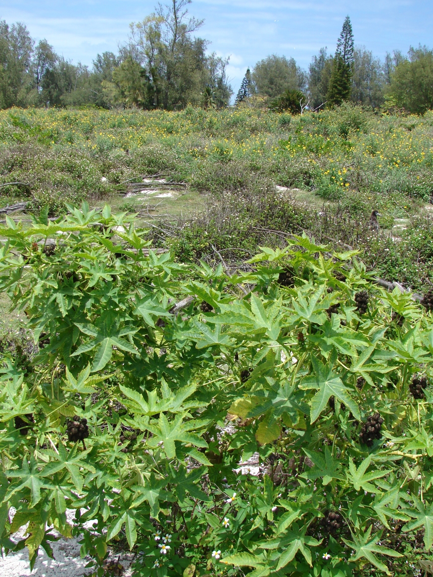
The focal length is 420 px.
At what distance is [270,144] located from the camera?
11919 mm

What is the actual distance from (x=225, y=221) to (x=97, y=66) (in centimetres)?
5779

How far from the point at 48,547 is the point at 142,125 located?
16.8 meters

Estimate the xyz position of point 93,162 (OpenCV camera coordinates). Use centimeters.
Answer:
(-295, -303, 1017)

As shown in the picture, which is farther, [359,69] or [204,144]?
[359,69]

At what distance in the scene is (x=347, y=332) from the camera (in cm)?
120

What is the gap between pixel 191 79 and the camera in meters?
33.4

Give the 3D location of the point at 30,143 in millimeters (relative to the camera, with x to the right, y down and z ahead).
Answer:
(-4914, -3849, 11253)

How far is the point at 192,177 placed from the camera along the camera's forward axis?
31.0 ft

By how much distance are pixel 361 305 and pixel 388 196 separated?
7.44 meters

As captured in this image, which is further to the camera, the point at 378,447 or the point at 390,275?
the point at 390,275

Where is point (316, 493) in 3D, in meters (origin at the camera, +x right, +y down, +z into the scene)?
(0.31, 0.64, 1.29)

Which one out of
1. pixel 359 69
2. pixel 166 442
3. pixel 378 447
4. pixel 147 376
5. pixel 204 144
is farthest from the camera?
pixel 359 69

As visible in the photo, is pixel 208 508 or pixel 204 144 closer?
pixel 208 508

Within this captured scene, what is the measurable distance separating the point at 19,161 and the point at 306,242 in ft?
33.5

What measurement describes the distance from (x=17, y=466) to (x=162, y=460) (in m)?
0.44

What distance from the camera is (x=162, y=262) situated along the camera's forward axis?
1498mm

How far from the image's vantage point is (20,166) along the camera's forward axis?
32.3 ft

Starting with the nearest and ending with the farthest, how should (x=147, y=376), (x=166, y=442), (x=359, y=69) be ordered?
(x=166, y=442), (x=147, y=376), (x=359, y=69)

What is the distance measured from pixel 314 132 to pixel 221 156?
16.6 feet

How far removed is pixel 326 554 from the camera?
1.43 m

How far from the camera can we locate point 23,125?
13.1m

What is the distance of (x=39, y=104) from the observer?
133 feet
